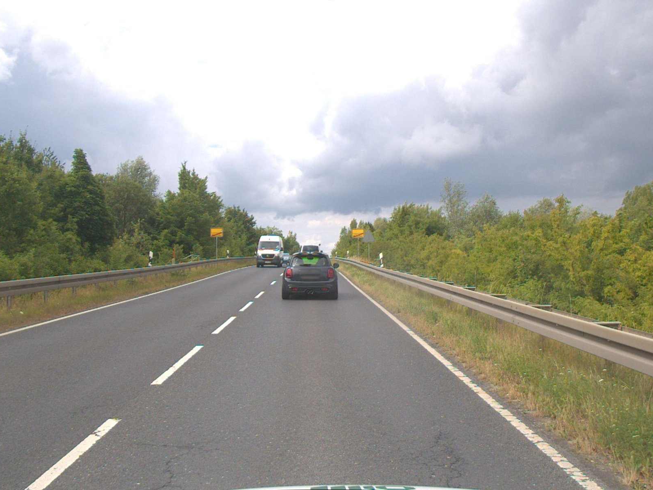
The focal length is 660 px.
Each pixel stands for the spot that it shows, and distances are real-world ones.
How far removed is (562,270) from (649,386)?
27.6 feet

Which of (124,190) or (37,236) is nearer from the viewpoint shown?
(37,236)

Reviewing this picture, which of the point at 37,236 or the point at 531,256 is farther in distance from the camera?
the point at 37,236

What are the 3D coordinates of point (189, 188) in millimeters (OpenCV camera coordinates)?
(-12158, -4769, 58691)

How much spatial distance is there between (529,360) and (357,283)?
70.8 ft

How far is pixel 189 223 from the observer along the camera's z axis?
55.9m

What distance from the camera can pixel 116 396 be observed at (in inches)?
267

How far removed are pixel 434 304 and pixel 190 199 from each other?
44971 mm

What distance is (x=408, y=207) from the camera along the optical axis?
59732mm

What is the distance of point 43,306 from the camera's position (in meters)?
15.5

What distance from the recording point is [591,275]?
1283 centimetres

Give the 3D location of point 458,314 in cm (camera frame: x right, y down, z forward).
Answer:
(264, 132, 1310)

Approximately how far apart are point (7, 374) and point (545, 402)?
6.18m

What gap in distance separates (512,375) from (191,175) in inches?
2258

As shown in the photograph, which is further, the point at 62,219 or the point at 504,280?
the point at 62,219

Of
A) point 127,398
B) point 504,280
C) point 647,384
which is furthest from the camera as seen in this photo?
point 504,280

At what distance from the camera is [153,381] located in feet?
25.4

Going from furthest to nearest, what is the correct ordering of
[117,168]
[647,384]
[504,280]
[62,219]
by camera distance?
1. [117,168]
2. [62,219]
3. [504,280]
4. [647,384]

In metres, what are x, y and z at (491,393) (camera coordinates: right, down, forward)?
(1.75, 1.50, 7.01)

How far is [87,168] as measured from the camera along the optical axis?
1222 inches

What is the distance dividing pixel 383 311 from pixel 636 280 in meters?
6.09

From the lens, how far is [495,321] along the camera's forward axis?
1166 cm

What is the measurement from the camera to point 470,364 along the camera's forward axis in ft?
28.4
